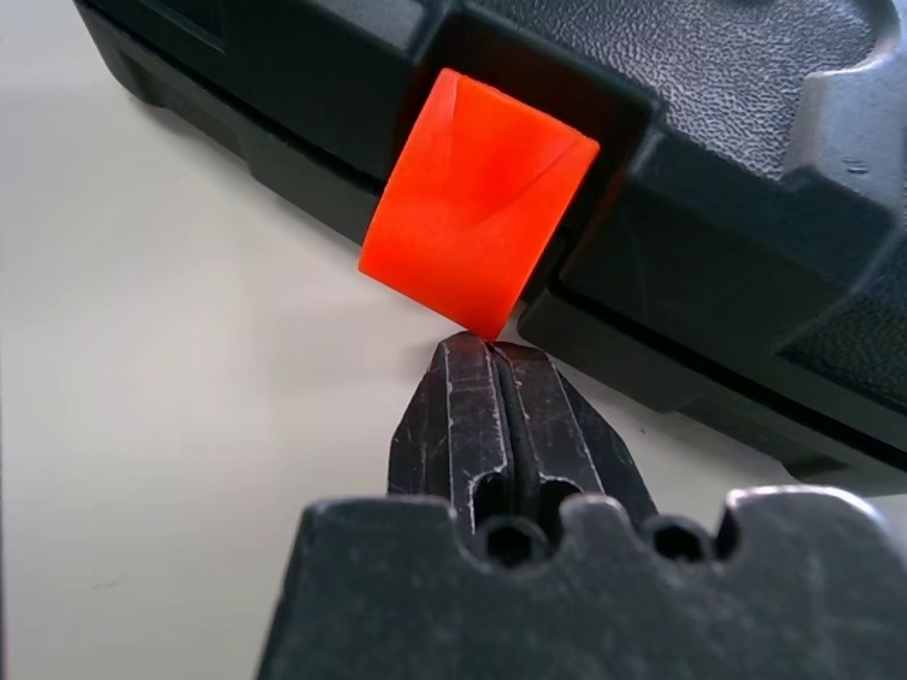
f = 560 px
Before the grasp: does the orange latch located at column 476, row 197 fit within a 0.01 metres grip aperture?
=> no
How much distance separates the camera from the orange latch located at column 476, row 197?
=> 7.9 centimetres
